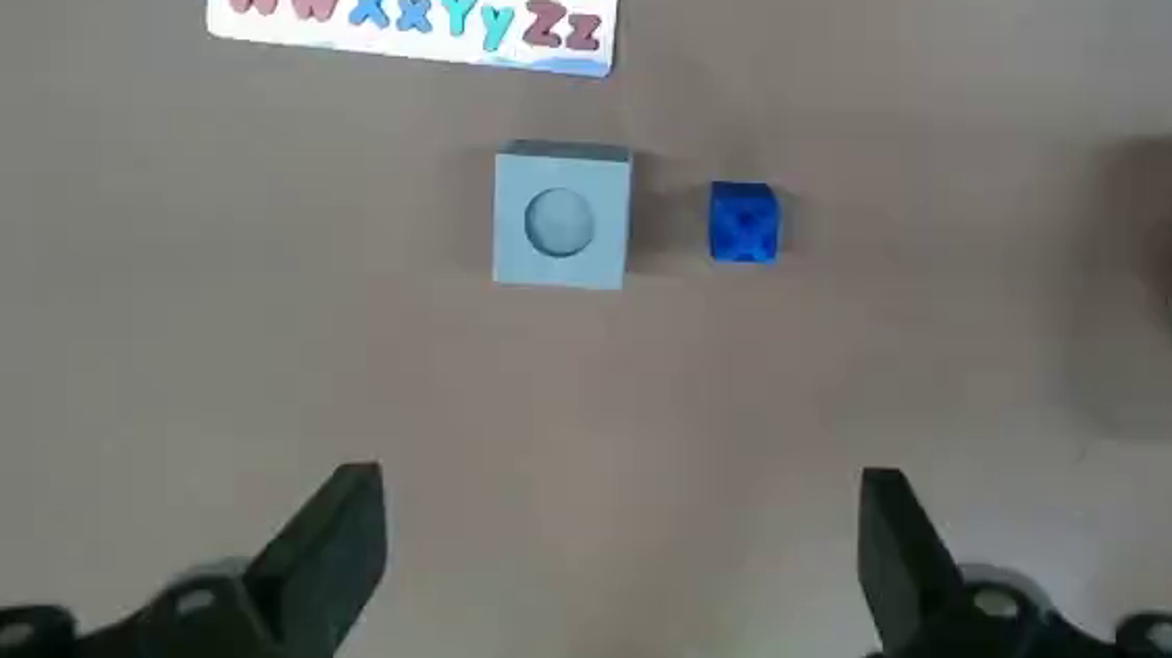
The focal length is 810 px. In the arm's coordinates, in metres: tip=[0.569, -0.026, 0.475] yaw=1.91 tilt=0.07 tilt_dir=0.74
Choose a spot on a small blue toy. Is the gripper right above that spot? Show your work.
Small blue toy: at (746, 211)
Going straight down, the gripper lands at: (652, 166)
Gap right in the image ≈ 0.065 m
Gap up in the image ≈ -0.022 m
Image right, in the arm's axes = (cos(yaw), sin(yaw)) = (cos(1.91), sin(1.91)) = (-0.333, 0.943)
Image up, in the arm's axes = (-sin(yaw), cos(yaw)) = (-0.943, -0.333)
Move = gap right * image right + gap up * image up = 0.065 * (-0.333, 0.943) + (-0.022) * (-0.943, -0.333) = (-0.001, 0.069) m
Target = tip + move = (0.569, -0.026) + (-0.001, 0.069) = (0.568, 0.043) m
Distance to move = sqrt((-0.001)^2 + 0.069^2) = 0.069 m
Lined up (within 0.02 m)? 0.069 >= 0.02, so no
